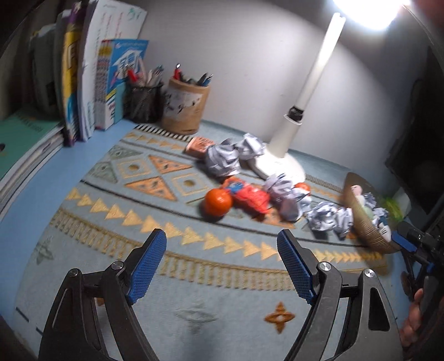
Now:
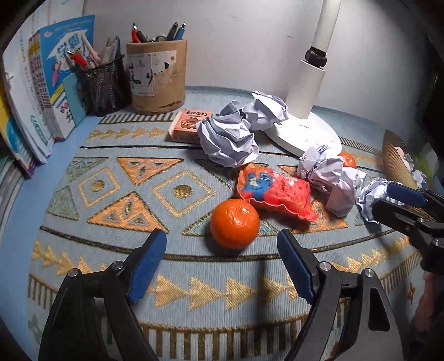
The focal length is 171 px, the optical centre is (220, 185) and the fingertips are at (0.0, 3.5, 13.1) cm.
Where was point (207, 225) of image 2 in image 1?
[201, 202]
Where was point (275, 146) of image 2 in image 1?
[253, 172]
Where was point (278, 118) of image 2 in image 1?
[256, 153]
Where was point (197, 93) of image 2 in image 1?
[207, 127]
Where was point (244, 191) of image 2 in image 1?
[226, 189]
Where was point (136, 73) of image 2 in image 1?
[172, 102]
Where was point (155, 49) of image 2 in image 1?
[189, 90]
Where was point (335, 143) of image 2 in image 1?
[299, 177]
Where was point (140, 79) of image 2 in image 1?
[173, 107]
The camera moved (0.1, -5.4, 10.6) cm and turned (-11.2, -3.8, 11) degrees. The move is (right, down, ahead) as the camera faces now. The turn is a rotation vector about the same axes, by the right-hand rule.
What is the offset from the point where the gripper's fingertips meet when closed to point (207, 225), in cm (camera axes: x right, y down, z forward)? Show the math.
Match in image 1: (201, 202)
Lens distortion: small
With the camera's turn undone = (201, 202) rotated by (11.2, 3.8, -11) degrees = (213, 171)
Disparity in y = 171 - 225 = -54 px
Pixels from centre = 171 - 185 = -14 px
Depth = (focal length · move down - pixels from centre · move ahead) / disparity = (171 · (-5.4) - (-14) · 10.6) / (-54) = (-923.4 - (-148.4)) / (-54) = -775 / (-54) = 14.4 cm
Right of the camera = (x - centre x) · depth / focal length = (207 - 220) · 14.4 / 171 = -1.1 cm
Down from the camera = (y - centre y) · depth / focal length = (225 - 185) · 14.4 / 171 = 3.4 cm
Offset = (right, down, depth) - fingertips = (-1.1, 3.4, 14.4) - (0.0, 3.5, 13.1) = (-1.1, -0.1, 1.3) cm
Between the fingers? maybe
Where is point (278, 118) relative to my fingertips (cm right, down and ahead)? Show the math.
Match in image 1: (256, 153)
Lens distortion: too large to triangulate
Depth by eye ≈ 18.4 cm
Right of the camera ≈ 6.9 cm
Down from the camera ≈ -7.9 cm
Offset = (right, down, depth) - fingertips = (6.9, -7.9, 18.4) - (0.0, 3.5, 13.1) = (6.9, -11.4, 5.3) cm
Between the fingers? no
